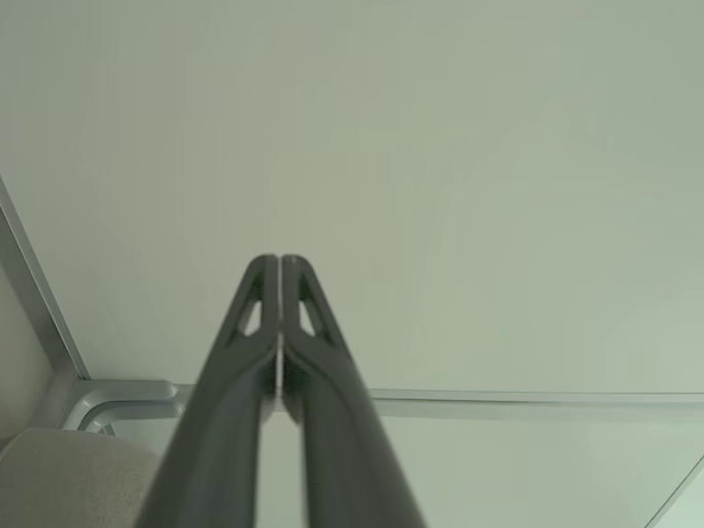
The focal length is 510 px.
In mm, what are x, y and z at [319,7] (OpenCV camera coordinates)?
(-31, -261, 501)

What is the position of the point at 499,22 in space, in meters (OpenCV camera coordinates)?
(0.146, -0.242, 0.519)

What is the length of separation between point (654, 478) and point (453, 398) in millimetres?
464

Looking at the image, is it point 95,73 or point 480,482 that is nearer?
point 95,73

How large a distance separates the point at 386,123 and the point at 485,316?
34.8 centimetres

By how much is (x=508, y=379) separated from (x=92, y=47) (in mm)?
782

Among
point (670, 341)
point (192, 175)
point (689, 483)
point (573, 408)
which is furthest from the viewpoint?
point (689, 483)

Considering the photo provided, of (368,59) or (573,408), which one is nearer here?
(368,59)

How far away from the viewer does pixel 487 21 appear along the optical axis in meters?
0.518

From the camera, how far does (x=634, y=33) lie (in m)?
0.531

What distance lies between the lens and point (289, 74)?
21.39 inches

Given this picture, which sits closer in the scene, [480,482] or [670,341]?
[670,341]

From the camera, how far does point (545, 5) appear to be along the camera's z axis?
1.675 ft

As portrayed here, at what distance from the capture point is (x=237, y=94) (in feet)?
1.812

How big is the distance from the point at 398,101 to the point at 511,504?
0.915 m

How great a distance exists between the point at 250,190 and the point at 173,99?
14.8 centimetres

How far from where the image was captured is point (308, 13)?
505 mm

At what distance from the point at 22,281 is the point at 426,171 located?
0.661 meters

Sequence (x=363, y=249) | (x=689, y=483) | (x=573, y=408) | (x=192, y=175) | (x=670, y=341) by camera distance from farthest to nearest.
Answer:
1. (x=689, y=483)
2. (x=573, y=408)
3. (x=670, y=341)
4. (x=363, y=249)
5. (x=192, y=175)

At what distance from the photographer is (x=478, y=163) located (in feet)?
2.043

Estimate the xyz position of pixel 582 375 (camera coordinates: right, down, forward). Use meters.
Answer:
(0.362, 0.176, 0.874)

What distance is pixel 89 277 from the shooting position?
0.708 m

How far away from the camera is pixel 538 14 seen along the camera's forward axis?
517 mm
